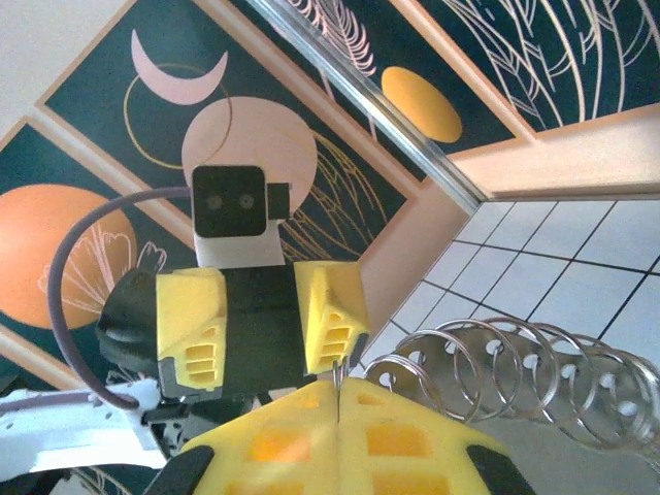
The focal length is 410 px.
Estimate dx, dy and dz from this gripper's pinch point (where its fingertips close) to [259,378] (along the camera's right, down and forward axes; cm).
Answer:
(-3.9, 3.2, 11.9)

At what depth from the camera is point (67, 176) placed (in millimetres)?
707

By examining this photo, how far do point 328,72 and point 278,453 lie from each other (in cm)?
80.8

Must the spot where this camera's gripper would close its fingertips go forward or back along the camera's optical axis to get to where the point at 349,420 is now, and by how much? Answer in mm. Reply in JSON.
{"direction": "back", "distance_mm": 22}

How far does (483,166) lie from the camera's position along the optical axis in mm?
751

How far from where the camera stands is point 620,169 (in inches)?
20.10

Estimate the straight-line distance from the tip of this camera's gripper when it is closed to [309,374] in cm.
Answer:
12.8

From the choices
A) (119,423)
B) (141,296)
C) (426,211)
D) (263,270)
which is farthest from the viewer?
(426,211)

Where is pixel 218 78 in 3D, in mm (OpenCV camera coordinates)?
(-205, -318, 746)

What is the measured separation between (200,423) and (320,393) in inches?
10.02

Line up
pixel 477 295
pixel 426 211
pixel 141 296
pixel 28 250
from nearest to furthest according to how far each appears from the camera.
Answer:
pixel 141 296 < pixel 477 295 < pixel 28 250 < pixel 426 211

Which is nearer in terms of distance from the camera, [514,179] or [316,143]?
[514,179]

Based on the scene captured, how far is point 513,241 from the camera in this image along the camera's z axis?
64.4 cm

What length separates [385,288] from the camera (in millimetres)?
857

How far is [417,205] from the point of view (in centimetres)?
85.3

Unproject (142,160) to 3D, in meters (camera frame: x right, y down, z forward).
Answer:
(-0.338, -0.165, 0.733)

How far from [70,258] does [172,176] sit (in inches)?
9.09

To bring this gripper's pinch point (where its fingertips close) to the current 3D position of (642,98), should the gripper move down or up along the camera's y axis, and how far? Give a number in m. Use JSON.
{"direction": "up", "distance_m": 0.189}

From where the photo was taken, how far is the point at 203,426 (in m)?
0.30

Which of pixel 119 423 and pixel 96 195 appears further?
pixel 96 195

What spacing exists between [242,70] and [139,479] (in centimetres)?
80.5

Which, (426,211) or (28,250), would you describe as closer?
(28,250)

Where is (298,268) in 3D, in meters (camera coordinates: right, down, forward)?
(-0.016, 0.009, 0.209)

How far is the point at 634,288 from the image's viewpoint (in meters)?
0.42

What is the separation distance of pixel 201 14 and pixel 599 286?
759mm

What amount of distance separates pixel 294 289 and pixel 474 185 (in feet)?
2.30

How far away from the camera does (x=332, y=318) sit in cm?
16.7
